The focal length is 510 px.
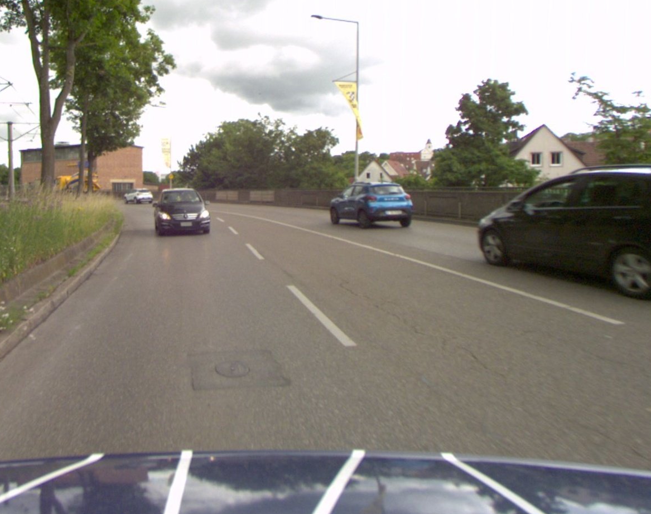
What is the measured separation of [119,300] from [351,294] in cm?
349

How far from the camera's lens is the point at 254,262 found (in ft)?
36.8

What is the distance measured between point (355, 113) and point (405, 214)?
44.6ft

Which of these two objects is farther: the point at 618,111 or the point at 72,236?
the point at 618,111

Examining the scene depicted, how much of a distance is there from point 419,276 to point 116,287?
16.9ft

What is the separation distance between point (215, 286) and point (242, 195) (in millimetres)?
32679

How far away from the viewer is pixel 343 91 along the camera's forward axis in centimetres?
2797

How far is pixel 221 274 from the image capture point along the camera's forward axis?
9632 millimetres

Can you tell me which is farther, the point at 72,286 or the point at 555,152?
the point at 555,152

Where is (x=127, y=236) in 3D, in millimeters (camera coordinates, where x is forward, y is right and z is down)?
(17285, -7144, -682)

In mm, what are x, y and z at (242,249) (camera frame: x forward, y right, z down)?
(13246, -2234, -190)

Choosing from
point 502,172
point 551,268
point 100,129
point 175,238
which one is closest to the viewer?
point 551,268

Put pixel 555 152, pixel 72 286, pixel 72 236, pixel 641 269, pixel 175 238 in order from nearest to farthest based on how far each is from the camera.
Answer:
pixel 641 269 → pixel 72 286 → pixel 72 236 → pixel 175 238 → pixel 555 152

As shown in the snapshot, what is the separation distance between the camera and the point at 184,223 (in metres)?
15.8

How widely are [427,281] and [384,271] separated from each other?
115cm

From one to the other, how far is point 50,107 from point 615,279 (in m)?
14.3

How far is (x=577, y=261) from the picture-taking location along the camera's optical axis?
785 centimetres

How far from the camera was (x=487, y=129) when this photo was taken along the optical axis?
97.2ft

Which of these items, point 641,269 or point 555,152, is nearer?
point 641,269

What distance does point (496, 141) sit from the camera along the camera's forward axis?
32283 millimetres

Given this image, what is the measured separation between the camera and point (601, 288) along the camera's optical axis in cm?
834

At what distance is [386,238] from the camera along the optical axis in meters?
15.3

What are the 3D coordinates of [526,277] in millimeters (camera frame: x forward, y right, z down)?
(9209, 2956, 267)
